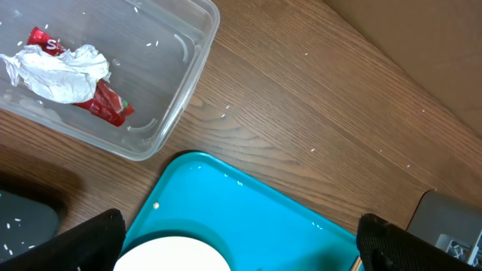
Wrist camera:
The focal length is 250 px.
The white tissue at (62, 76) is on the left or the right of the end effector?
left
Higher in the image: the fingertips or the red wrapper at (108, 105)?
the red wrapper at (108, 105)
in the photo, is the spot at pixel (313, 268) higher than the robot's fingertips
no
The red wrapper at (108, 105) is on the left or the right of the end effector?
left
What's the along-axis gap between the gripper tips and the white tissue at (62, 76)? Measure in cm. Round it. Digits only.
20
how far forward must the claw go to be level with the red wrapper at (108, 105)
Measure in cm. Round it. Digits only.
21
